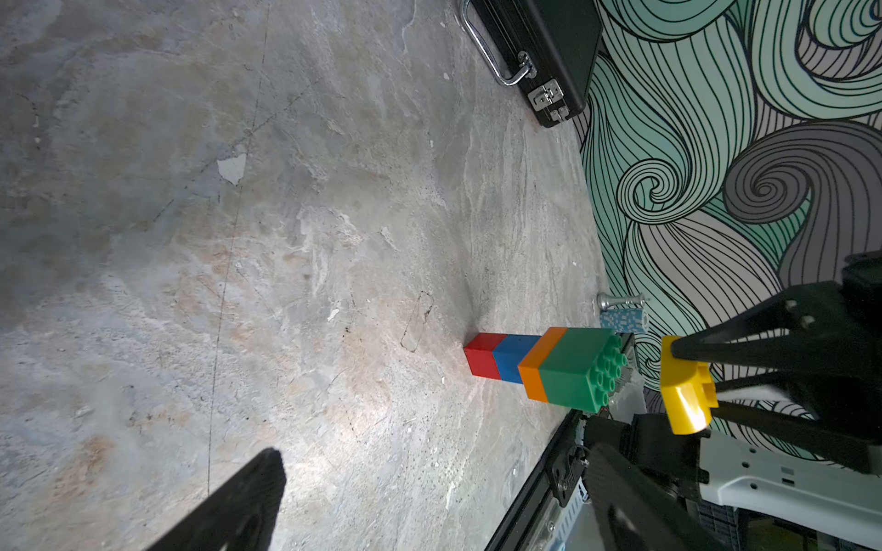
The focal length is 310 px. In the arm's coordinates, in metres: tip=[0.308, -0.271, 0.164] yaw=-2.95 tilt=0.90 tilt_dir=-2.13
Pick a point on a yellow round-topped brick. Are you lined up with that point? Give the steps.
Yellow round-topped brick: at (682, 396)
Going straight down, the gripper lands at: (287, 386)
Gap right in the image ~ 0.177 m
Gap up in the image ~ -0.002 m
Image right, in the arm's axes = (cos(yaw), sin(yaw)) = (cos(-2.95), sin(-2.95)) = (-0.982, -0.190)
Image up, in the arm's axes = (-sin(yaw), cos(yaw)) = (0.190, -0.982)
Move = gap right * image right + gap up * image up = 0.177 * (-0.982, -0.190) + (-0.002) * (0.190, -0.982) = (-0.174, -0.032) m
New position = tip + move = (0.308, -0.271) + (-0.174, -0.032) = (0.134, -0.303) m
Length of the move = sqrt((-0.174)**2 + (-0.032)**2) = 0.177 m
Lined up (within 0.02 m)? 0.177 >= 0.02, so no
